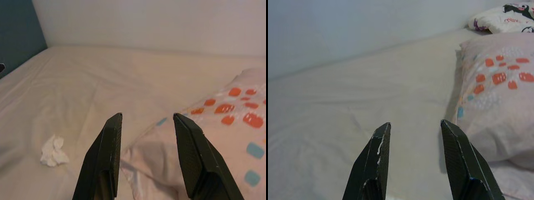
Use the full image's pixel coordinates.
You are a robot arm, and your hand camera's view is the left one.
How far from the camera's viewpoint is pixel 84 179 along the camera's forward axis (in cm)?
6.5

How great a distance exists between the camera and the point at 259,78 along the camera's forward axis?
1.537 feet

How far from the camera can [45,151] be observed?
413mm

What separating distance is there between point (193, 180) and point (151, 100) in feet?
1.716

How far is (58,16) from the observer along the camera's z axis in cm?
85.5

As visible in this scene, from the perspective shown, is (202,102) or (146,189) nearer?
(146,189)

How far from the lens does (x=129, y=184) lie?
356 mm

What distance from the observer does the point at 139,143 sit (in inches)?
14.03

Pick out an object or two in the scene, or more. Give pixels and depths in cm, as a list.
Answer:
- crumpled white tissue [53, 151]: 41.4 cm

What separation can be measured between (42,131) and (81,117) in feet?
0.368

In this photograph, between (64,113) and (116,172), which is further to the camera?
(64,113)

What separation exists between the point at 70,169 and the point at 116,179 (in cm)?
35.3

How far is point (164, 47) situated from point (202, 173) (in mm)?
908

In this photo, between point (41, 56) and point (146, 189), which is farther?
point (41, 56)

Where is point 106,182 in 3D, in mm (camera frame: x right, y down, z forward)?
(-11, 35, 70)

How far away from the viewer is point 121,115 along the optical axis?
0.365 ft

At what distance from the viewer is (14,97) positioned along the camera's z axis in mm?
588

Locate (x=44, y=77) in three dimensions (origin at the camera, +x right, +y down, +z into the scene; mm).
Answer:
(-371, -88, 711)
